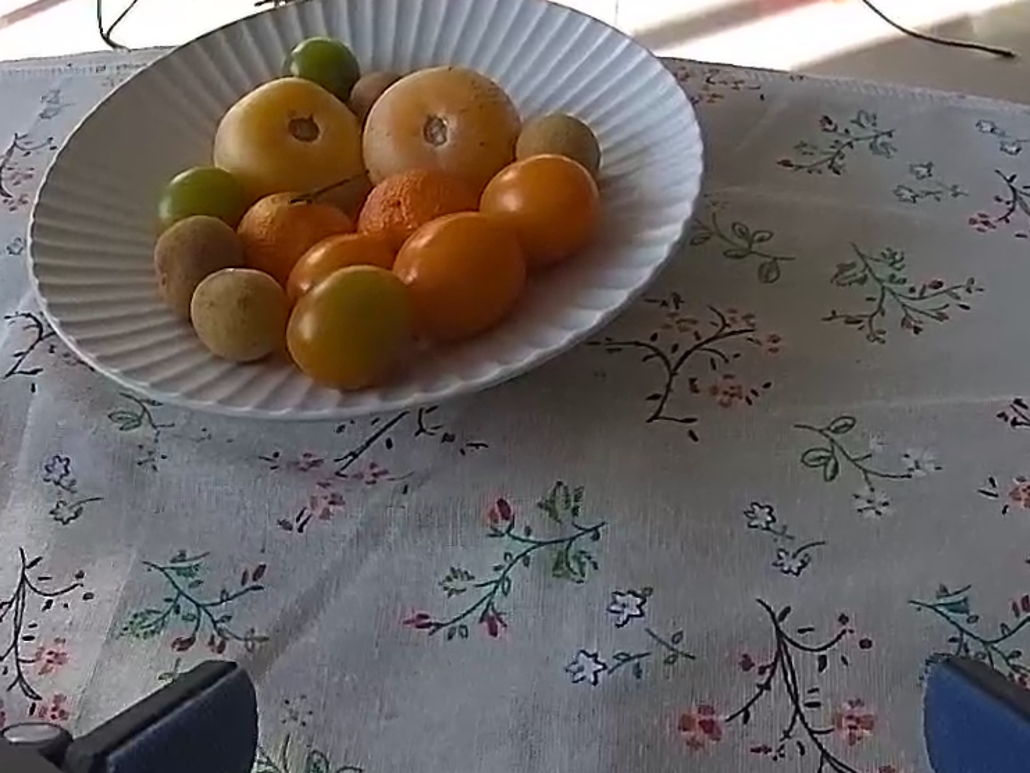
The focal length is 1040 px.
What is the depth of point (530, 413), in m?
0.276
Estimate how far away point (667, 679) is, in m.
0.228
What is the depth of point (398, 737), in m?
0.223
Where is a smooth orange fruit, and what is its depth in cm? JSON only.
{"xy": [463, 270], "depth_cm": 25.3}
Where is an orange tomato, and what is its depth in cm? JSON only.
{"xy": [339, 250], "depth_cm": 26.0}
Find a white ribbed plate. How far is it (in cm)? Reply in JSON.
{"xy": [541, 50], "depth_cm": 34.4}
